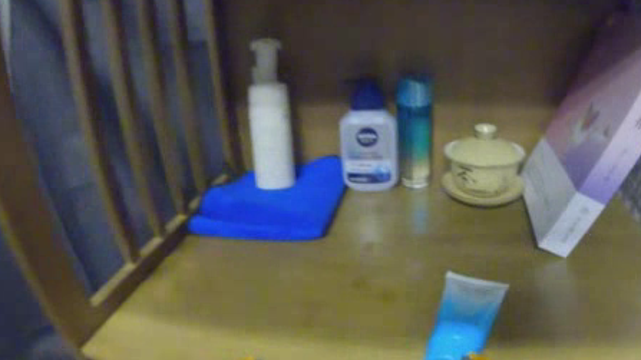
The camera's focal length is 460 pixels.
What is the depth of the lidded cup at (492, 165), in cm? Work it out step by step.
Actual size ≈ 7.3 cm
Opposite edges: (446, 161), (519, 168)
Apparent size = √((519 − 446)² + (168 − 161)²) = 73 px
Distance = focal length × actual size ÷ apparent size = 460 × 7.3 ÷ 73 = 46.0 cm
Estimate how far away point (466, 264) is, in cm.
37.5
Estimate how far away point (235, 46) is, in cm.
49.6
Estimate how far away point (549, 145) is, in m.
0.451
